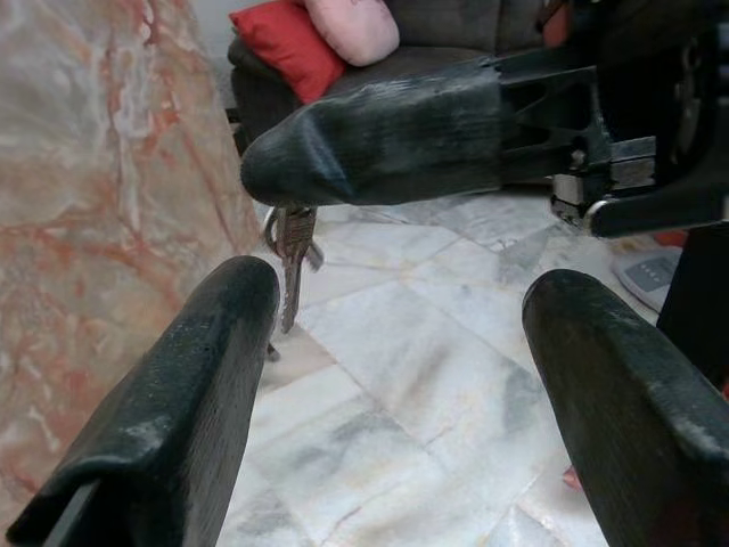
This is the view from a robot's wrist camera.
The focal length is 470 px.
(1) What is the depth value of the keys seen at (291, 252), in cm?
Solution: Looks like 13.4cm.
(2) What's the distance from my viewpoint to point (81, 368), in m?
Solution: That's 0.631m.
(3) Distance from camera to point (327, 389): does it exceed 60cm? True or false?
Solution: True
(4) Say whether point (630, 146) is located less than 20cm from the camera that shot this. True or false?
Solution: True
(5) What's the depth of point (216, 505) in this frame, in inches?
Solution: Close to 2.6in.
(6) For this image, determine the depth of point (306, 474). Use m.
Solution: Around 0.895m.
